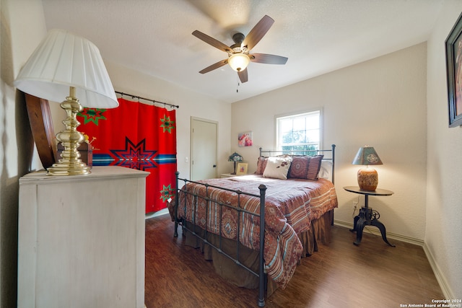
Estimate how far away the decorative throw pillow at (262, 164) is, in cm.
331.8
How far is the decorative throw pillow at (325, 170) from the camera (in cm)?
285.9
